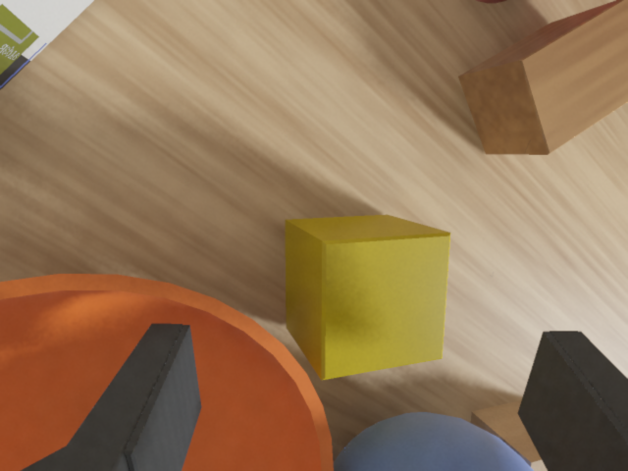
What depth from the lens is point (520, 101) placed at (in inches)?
4.31

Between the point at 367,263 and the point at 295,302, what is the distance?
0.090ft

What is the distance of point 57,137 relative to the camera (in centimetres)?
9.5

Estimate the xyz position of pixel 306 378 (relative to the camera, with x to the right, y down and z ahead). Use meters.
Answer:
(-0.002, 0.031, 0.092)

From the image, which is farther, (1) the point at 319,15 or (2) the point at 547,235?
(2) the point at 547,235

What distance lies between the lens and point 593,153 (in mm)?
148

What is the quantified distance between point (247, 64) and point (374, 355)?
77 mm

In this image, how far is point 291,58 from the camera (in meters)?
0.109

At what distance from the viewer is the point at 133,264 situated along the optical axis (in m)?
0.106

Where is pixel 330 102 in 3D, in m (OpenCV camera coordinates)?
(0.004, -0.036, 0.114)

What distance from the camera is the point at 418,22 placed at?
0.118 metres

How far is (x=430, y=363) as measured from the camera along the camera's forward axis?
0.466ft

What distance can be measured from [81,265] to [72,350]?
21 mm

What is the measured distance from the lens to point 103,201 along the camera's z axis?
0.101 m

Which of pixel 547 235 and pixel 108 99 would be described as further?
pixel 547 235

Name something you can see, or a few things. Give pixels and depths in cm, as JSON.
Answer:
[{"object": "block", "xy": [365, 291], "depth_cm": 9.2}]

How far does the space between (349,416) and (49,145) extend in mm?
114

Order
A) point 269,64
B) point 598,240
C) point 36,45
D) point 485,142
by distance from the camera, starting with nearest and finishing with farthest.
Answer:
point 36,45 → point 269,64 → point 485,142 → point 598,240
